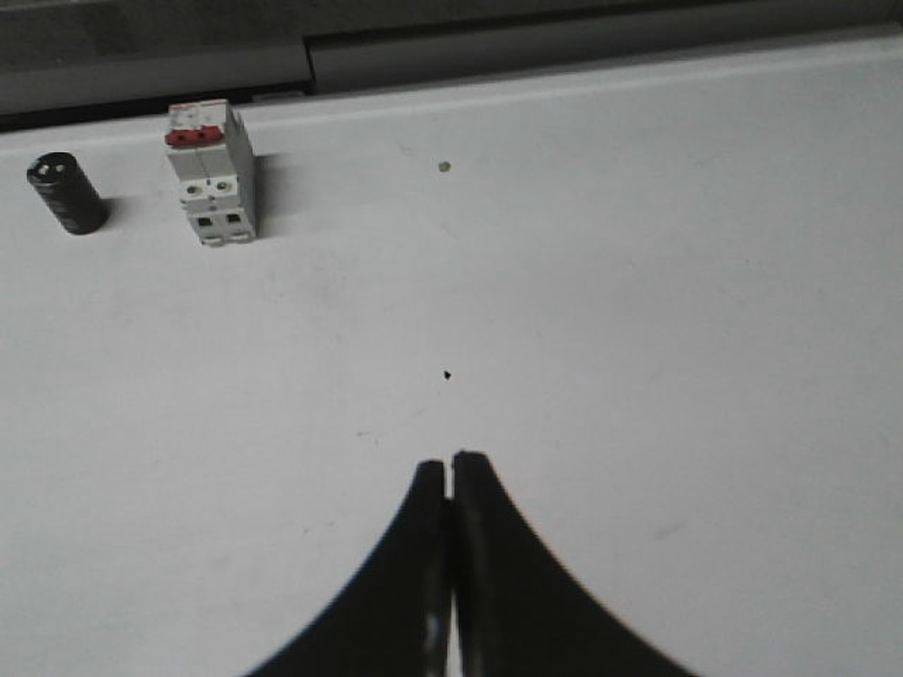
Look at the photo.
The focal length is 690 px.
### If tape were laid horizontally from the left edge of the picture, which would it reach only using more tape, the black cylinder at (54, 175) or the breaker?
the breaker

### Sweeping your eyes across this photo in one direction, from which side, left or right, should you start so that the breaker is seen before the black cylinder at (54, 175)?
right

